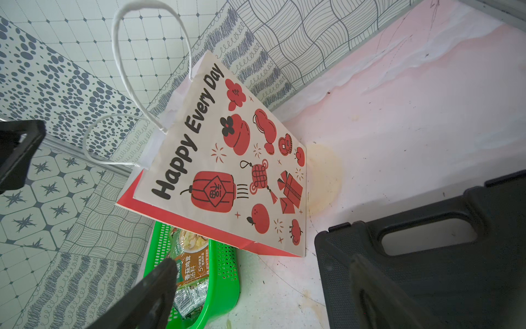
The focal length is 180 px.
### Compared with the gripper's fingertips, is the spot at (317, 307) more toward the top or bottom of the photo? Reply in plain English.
The spot at (317, 307) is nearer the bottom of the photo than the gripper's fingertips.

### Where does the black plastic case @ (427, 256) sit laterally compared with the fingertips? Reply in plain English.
Looks like 6 inches right.

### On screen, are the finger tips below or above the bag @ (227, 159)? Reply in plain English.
In the photo, the finger tips are below the bag @ (227, 159).

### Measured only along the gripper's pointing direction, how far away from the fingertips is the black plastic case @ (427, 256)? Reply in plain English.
Something like 2 inches.

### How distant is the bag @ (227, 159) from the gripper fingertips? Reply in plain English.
It's 6 inches.

